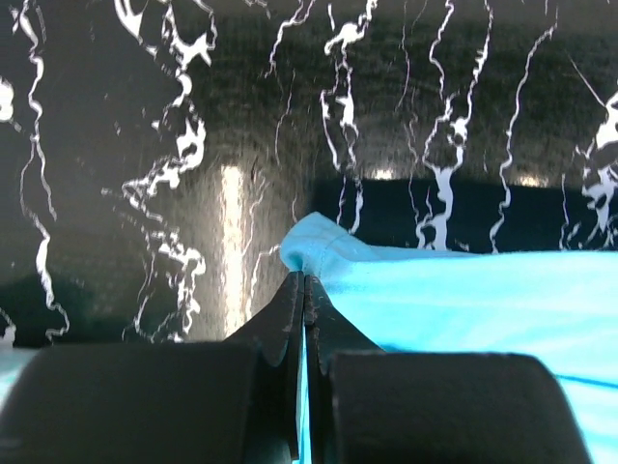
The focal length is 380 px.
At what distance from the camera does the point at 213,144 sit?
216 millimetres

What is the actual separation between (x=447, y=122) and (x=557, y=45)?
68 mm

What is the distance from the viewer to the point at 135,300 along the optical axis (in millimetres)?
247

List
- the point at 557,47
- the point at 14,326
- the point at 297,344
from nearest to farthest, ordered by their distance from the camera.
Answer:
the point at 297,344 → the point at 557,47 → the point at 14,326

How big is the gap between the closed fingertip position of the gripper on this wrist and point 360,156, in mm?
101

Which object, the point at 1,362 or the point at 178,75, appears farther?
the point at 1,362

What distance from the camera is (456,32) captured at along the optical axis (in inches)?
7.83

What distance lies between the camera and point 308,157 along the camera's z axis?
21.9 centimetres

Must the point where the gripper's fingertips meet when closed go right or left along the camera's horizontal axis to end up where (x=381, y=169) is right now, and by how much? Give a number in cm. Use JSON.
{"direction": "right", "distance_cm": 4.4}

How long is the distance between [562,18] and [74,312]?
339 millimetres

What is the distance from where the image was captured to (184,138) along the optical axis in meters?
0.215

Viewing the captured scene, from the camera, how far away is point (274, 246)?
236 mm

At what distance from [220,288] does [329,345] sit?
17.7cm

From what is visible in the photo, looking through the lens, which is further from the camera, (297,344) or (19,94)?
(19,94)

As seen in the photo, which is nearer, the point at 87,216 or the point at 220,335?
the point at 87,216

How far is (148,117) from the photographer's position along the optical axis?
0.211m

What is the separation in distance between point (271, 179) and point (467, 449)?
8.00 inches

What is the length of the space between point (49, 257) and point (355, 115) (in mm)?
210

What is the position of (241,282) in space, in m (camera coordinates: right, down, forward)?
(-0.044, 0.030, 0.243)

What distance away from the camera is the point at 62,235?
23.2 cm

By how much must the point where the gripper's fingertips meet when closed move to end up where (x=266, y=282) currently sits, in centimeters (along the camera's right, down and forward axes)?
(-2.6, 1.1, 9.4)

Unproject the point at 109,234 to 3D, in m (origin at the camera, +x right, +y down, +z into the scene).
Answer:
(-0.125, -0.001, 0.232)

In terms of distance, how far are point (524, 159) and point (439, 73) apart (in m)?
0.072

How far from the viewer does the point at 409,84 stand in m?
0.207

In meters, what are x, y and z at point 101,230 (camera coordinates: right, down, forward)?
(-0.129, -0.003, 0.232)

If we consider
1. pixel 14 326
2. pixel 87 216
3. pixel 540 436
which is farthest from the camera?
pixel 14 326

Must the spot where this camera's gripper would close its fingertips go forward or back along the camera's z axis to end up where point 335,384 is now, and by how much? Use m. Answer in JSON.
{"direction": "back", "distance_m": 0.113}
